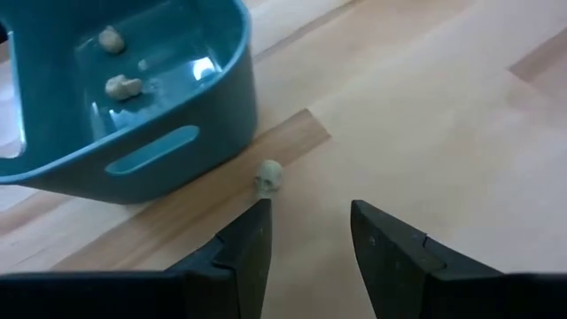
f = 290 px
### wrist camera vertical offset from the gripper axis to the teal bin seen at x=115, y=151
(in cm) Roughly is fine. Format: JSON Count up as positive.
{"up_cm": 3}

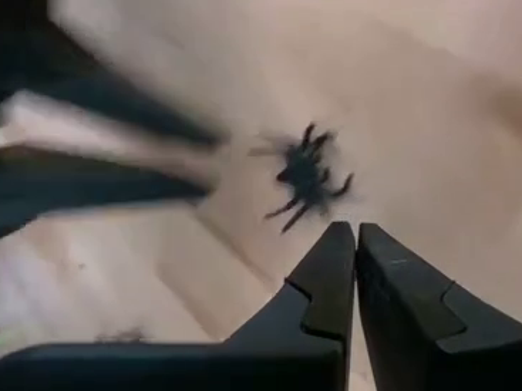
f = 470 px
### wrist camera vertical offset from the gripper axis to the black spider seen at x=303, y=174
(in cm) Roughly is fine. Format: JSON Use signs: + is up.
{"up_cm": 1}

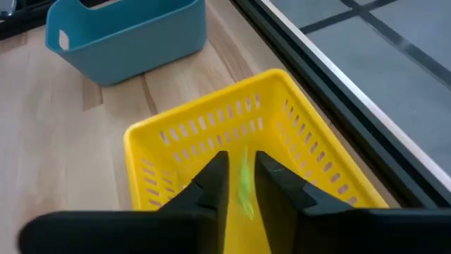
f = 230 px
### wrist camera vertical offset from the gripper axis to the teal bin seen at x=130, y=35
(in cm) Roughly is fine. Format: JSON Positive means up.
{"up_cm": 6}

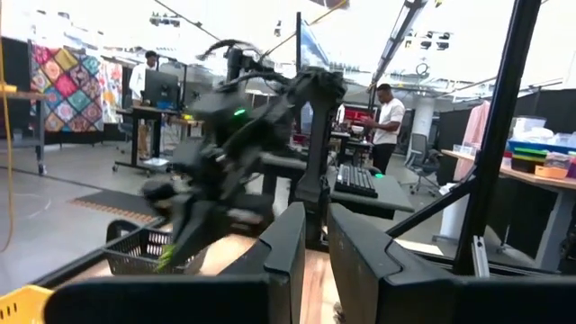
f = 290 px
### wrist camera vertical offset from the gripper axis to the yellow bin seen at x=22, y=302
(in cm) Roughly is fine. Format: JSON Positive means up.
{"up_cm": -23}

